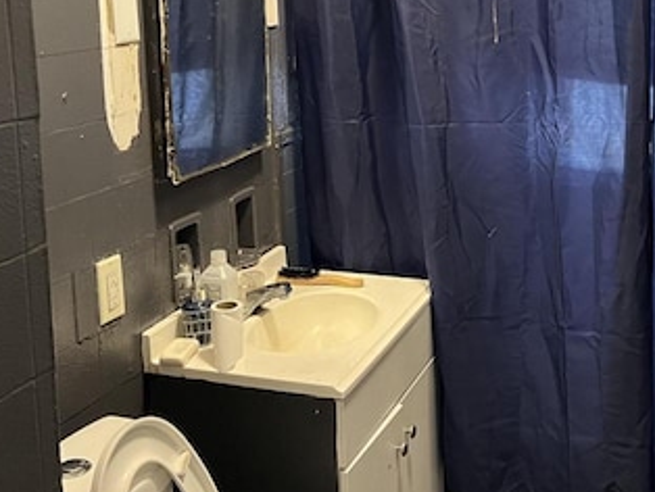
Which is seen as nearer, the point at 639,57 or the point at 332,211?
the point at 639,57

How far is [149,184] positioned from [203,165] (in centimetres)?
17

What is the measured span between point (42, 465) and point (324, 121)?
5.04 feet

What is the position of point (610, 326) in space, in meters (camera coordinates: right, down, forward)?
(0.67, 0.19, 2.48)

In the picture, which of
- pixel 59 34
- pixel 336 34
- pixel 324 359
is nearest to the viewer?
pixel 59 34

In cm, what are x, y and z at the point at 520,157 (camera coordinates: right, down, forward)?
(46, -21, 249)

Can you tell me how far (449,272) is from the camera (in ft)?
8.52

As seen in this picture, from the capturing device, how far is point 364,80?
2601 millimetres

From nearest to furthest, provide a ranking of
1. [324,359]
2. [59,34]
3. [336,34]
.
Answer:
1. [59,34]
2. [324,359]
3. [336,34]

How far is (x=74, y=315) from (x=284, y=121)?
2.89 ft

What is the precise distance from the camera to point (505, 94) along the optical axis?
8.06 ft

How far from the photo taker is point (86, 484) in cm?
178

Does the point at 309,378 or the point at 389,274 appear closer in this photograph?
the point at 309,378

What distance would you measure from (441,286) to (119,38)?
41.2 inches

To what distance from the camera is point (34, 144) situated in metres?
1.18

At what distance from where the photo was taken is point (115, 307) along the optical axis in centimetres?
208

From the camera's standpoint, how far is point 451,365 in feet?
8.69

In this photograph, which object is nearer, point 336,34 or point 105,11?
point 105,11

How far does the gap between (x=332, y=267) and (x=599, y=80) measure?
858mm

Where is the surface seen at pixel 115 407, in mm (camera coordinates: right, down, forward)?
(-419, 317, 2120)

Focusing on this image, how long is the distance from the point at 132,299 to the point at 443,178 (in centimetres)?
84

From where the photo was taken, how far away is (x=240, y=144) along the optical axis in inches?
94.4

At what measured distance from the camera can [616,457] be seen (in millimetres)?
2559
